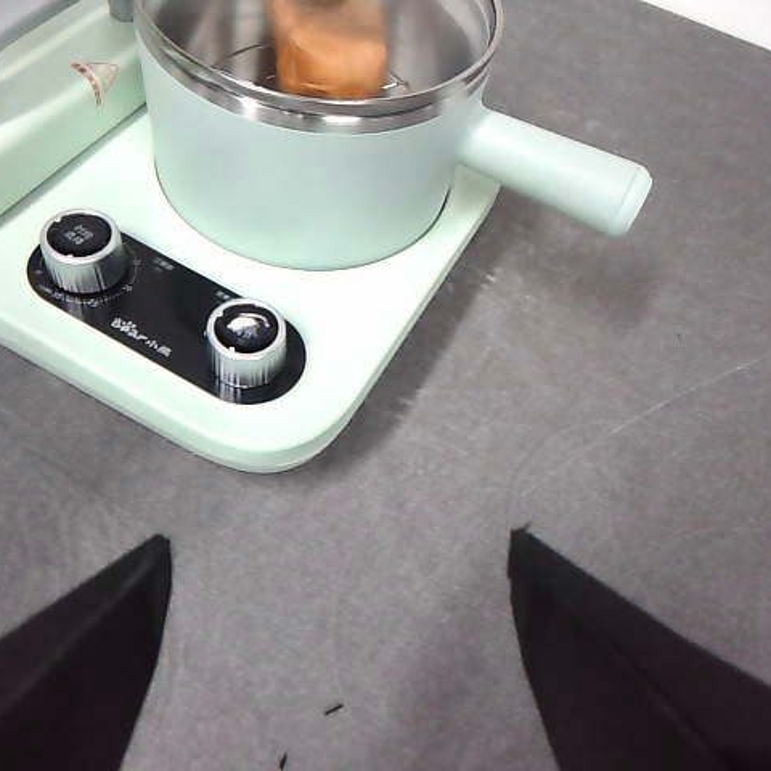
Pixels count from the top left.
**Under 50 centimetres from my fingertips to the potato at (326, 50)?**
Yes.

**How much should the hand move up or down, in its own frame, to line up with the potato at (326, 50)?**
9.2 centimetres up.

